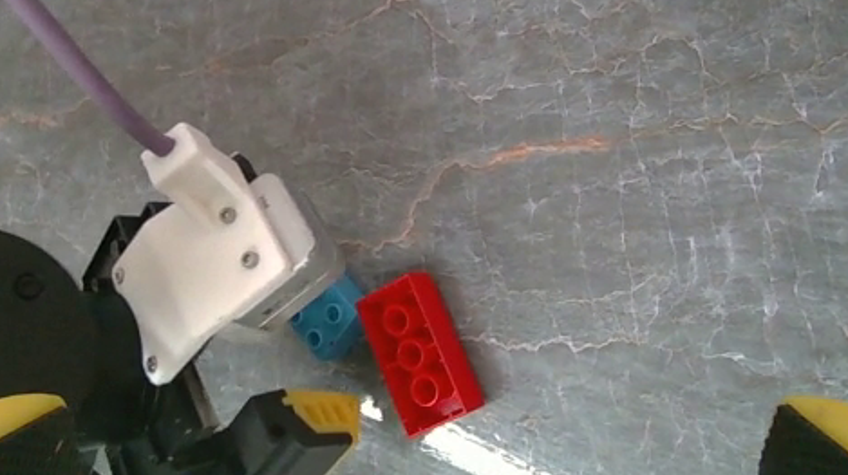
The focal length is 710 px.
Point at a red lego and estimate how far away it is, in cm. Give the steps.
Location: (411, 331)
Opposite edges: (389, 283), (447, 420)
Size in the image = √((447 - 389)² + (420 - 283)²) = 149 px
Actual size ≈ 6.3 cm
Depth = focal length × actual size / size in the image = 710 × 6.3 / 149 = 30.0 cm
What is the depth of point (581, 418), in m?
0.29
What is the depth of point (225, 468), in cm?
25.3
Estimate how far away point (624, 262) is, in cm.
28.9
